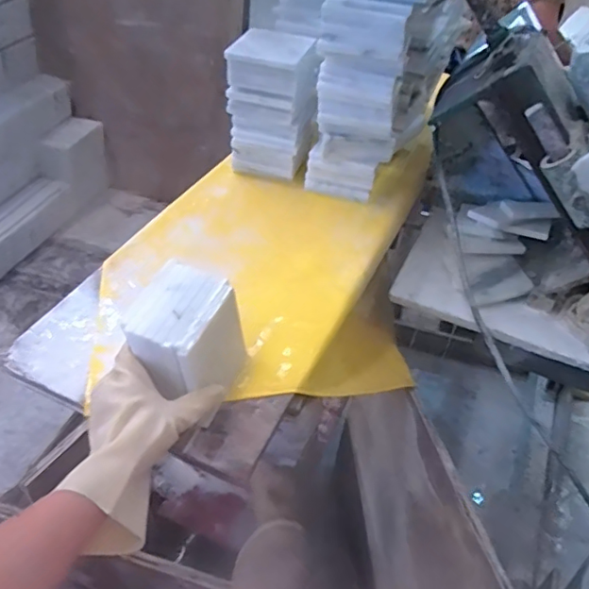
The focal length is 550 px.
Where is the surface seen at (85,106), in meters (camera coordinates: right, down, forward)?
(-0.652, -0.587, 1.726)

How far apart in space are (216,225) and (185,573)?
20.13 inches

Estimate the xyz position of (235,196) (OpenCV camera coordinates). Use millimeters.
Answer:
(-91, -151, 858)

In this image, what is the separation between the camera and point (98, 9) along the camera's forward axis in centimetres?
158.3

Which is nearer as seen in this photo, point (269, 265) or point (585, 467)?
point (269, 265)

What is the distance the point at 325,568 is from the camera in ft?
4.192

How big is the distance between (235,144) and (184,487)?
0.610 m

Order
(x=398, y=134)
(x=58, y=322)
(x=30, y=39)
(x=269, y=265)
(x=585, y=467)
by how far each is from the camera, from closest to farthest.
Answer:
(x=58, y=322) → (x=269, y=265) → (x=398, y=134) → (x=585, y=467) → (x=30, y=39)

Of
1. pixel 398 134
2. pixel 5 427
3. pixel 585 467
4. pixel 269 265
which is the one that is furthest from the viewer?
pixel 585 467

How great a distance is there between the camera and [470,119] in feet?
2.793

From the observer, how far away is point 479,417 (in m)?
1.526

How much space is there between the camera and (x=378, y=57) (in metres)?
0.686

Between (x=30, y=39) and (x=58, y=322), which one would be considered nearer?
(x=58, y=322)

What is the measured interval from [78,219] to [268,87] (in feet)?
3.350

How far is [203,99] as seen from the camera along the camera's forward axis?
161.5cm

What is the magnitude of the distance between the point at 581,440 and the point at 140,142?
4.976 ft

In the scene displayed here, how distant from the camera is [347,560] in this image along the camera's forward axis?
125.8 cm

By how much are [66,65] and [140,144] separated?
0.334 metres

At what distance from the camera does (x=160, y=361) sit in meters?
0.496

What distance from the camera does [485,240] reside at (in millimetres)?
838

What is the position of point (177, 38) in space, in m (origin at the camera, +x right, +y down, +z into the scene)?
(-0.316, -0.696, 1.502)

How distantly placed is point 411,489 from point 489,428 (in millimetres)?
728
